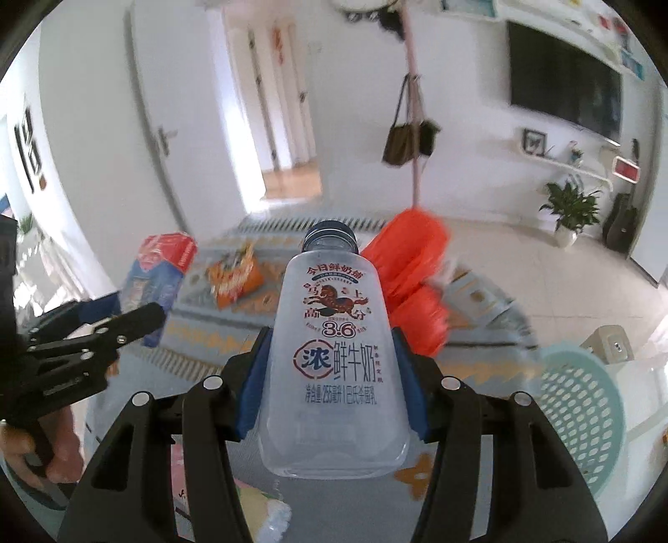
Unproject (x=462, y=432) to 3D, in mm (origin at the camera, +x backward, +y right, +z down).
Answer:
(-53, 35, 43)

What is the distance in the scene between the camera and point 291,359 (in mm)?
90

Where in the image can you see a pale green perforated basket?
[580,409]

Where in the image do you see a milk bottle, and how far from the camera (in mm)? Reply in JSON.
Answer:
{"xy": [334, 363], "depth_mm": 88}

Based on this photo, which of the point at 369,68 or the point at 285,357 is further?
the point at 369,68

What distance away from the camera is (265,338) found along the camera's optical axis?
101mm

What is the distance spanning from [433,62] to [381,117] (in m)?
0.52

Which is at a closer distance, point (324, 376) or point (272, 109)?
point (324, 376)

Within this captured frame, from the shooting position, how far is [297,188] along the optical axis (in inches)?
100.43

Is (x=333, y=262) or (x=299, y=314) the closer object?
(x=299, y=314)

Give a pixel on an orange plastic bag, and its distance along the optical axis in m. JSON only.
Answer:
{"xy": [414, 285], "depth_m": 0.220}

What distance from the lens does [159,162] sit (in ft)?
4.07

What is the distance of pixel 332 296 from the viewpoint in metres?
0.11

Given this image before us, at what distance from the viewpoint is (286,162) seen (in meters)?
3.16

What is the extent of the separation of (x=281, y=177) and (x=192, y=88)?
172.4 cm

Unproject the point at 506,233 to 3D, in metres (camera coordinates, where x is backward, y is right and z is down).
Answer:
(-1.506, 1.221, -0.274)

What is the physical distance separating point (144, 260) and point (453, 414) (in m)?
0.20

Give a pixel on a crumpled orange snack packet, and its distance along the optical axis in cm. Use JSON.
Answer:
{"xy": [236, 277], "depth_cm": 34.2}

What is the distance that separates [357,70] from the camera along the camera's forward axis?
1232 mm

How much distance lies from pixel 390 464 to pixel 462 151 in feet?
5.83

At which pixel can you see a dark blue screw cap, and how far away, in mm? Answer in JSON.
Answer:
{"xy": [330, 226], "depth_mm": 164}

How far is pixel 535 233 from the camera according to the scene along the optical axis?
1.47 meters
